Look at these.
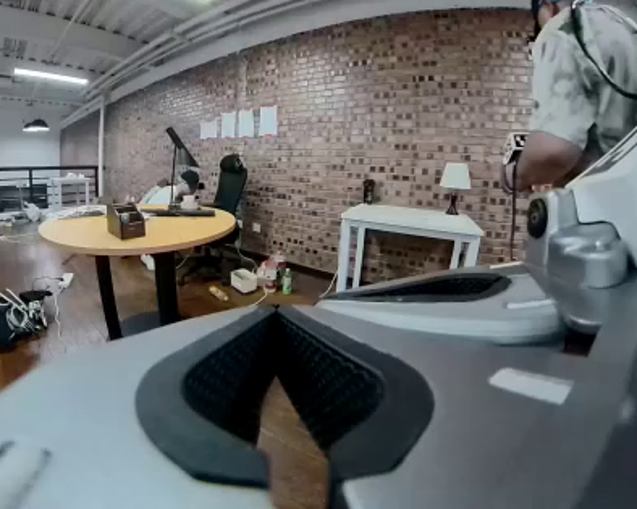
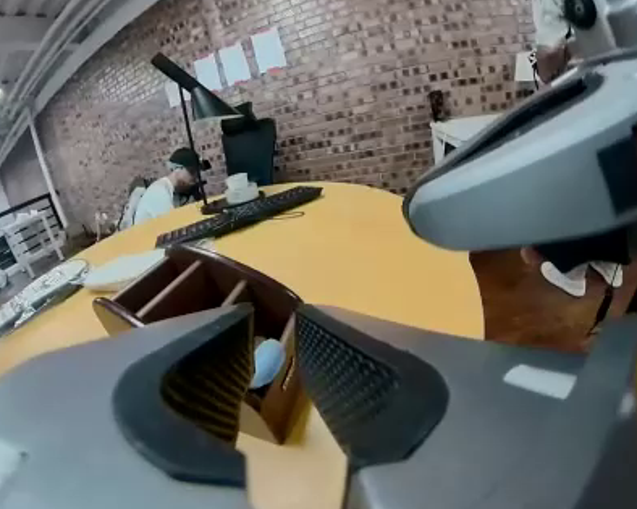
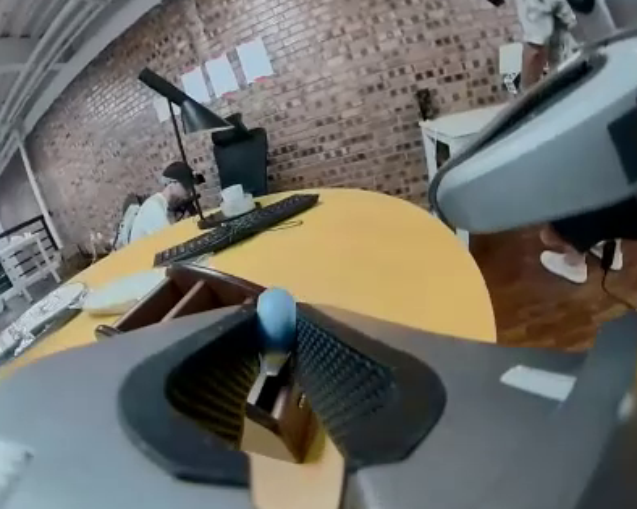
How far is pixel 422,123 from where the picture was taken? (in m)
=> ~1.42m.
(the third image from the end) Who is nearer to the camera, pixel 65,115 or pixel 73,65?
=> Pixel 73,65.
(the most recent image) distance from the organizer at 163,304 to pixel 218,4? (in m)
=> ~2.15m.
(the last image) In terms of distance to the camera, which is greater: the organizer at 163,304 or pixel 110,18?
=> Pixel 110,18.
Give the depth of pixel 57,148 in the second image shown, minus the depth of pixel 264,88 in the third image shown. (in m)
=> 0.83m.
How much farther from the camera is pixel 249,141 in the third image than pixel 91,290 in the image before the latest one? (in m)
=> 0.93m.
